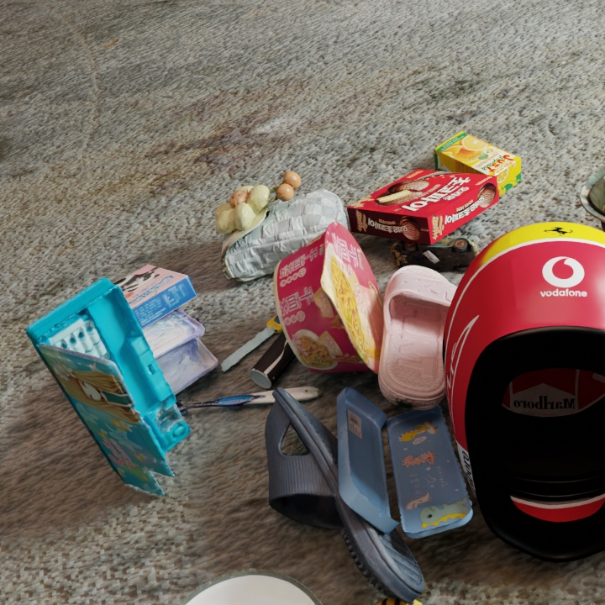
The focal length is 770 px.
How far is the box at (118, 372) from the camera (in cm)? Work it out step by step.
Edge pixels: (48, 312), (163, 494)
True size ≈ 21.1 cm
Apparent size = √((163 - 48)² + (494 - 312)²) = 215 px
Depth = focal length · true size / apparent size = 770 · 21.1 / 215 = 75.6 cm
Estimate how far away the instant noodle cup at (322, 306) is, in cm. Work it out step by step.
Edge pixels: (332, 222), (332, 372)
True size ≈ 16.9 cm
Apparent size = 372 - 222 = 150 px
Depth = focal length · true size / apparent size = 770 · 16.9 / 150 = 86.8 cm
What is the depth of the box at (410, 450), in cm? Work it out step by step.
Edge pixels: (344, 388), (466, 523)
True size ≈ 17.2 cm
Apparent size = √((466 - 344)² + (523 - 388)²) = 182 px
Depth = focal length · true size / apparent size = 770 · 17.2 / 182 = 72.8 cm
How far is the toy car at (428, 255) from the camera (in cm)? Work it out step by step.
Edge pixels: (390, 257), (477, 252)
True size ≈ 11.2 cm
Apparent size = √((477 - 390)² + (257 - 252)²) = 87 px
Depth = focal length · true size / apparent size = 770 · 11.2 / 87 = 99.1 cm
